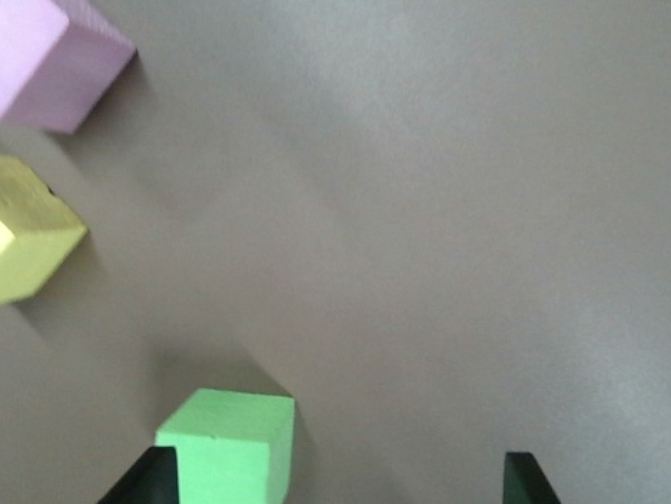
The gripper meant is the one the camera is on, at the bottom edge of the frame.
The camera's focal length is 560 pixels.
- left-right and up-down from the tool axis to the pink block near [5, 27] (millimeters): left 165, up 168
- the green block near [231, 437] L/R of the jaws: left
- remaining stroke from fingertips to the pink block near [5, 27] (millimeters): 110
- TCP to the green block near [231, 437] along tool axis (millimeters): 114
